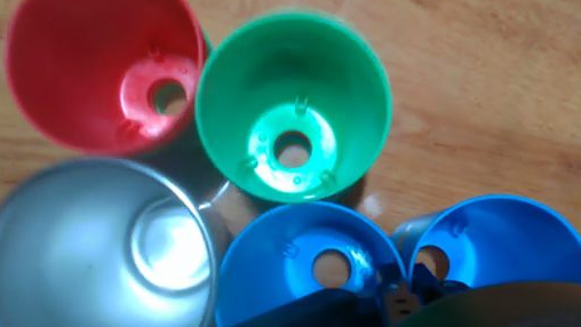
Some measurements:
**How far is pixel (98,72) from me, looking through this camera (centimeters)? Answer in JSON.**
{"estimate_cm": 27.3}

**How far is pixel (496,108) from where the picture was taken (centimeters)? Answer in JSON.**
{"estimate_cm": 32.8}

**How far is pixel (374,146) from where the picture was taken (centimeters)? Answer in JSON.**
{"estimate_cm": 23.4}

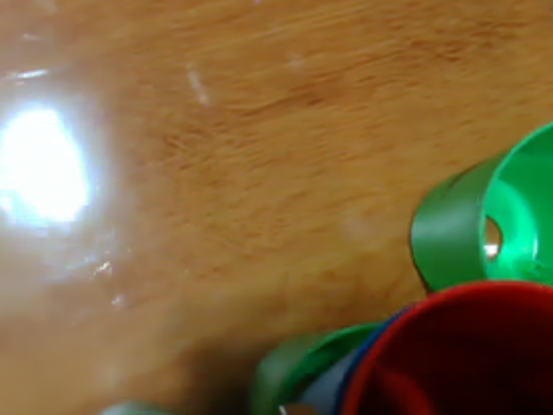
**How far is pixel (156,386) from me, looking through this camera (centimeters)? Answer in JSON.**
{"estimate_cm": 35.8}

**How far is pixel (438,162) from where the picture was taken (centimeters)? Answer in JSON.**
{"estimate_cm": 38.5}

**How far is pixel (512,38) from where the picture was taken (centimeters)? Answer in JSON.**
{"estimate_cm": 39.3}

